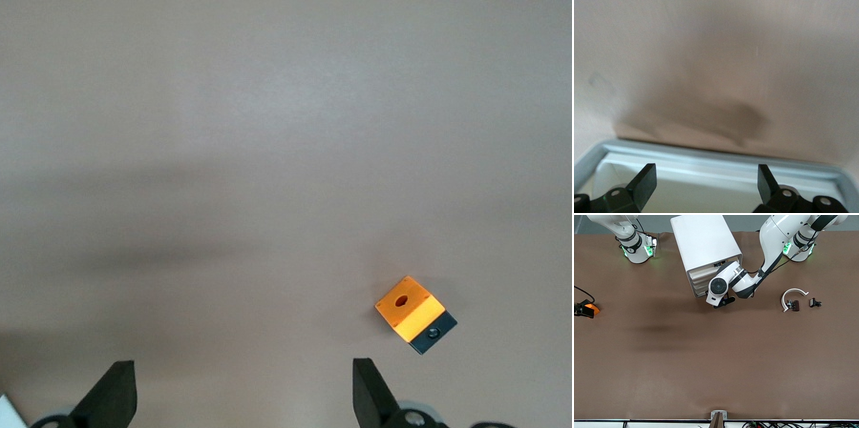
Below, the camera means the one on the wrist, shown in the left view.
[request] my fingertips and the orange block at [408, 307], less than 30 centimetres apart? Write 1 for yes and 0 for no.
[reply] 0
